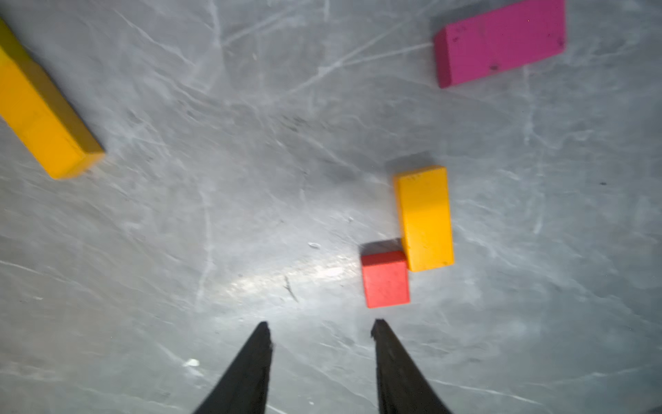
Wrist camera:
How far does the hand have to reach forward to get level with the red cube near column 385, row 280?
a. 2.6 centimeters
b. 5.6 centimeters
b
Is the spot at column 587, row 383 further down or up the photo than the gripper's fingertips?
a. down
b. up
a
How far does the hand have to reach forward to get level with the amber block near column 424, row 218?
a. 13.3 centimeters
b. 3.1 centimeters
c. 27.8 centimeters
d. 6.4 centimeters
d
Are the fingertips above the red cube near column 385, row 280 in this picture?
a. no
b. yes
a
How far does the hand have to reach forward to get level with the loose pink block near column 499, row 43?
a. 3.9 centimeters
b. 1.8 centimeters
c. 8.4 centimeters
c
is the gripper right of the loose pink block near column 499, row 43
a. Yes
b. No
b
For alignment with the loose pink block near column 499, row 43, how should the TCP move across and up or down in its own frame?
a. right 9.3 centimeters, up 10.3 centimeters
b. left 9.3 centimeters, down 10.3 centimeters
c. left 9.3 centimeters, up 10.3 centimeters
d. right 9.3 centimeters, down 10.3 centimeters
a
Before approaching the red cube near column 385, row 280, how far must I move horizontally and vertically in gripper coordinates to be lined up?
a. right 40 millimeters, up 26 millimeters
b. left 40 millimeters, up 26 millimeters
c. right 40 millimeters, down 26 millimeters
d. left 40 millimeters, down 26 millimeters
c
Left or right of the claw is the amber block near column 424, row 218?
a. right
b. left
a
